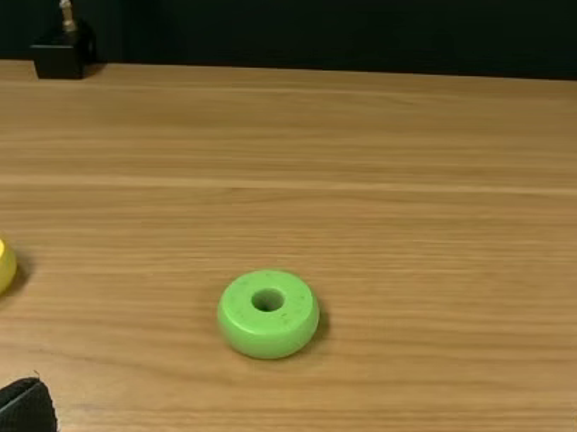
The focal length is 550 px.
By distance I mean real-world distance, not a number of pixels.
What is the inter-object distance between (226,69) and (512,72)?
0.346 metres

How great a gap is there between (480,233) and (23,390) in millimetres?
330

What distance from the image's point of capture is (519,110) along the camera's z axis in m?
0.529

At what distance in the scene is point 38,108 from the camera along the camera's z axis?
50.7 cm

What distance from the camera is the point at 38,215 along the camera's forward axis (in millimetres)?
378

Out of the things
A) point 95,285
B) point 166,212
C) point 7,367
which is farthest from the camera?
point 166,212

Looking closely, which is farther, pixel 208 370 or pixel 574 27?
pixel 574 27

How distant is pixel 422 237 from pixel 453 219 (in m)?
0.034

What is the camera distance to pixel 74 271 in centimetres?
33.4

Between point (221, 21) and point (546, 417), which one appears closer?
point (546, 417)

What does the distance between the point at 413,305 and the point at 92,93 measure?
15.00 inches

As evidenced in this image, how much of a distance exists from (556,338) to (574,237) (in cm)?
10.2

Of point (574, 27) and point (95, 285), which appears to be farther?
point (574, 27)

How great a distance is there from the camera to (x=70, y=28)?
57.9 cm

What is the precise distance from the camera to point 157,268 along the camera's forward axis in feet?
1.106

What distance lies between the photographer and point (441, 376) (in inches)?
10.86

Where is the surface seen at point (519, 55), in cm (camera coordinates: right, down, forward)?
(27.8, -19.4, 64.4)

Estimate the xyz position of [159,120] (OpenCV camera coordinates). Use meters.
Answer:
(-0.114, -0.085, 0.491)

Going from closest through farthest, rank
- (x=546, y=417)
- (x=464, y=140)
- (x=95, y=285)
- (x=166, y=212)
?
(x=546, y=417) → (x=95, y=285) → (x=166, y=212) → (x=464, y=140)

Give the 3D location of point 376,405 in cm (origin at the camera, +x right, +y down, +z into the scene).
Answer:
(4.3, 9.1, 26.3)

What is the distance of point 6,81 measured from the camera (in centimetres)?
55.5

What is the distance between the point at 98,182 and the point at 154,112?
0.120 m

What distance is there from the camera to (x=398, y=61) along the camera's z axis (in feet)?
2.169
